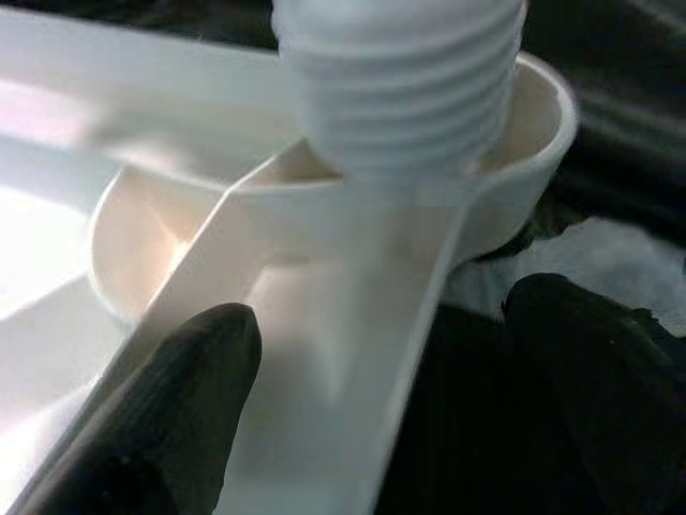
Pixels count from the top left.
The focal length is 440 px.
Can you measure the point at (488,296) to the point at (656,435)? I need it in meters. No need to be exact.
about 0.06 meters
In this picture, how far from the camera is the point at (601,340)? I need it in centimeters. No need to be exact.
about 7 centimeters
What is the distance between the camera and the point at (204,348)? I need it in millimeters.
about 73 millimeters
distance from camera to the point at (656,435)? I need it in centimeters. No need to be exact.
about 6 centimeters
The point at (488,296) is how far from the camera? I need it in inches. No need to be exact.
about 5 inches
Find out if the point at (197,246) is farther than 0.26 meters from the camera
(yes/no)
no
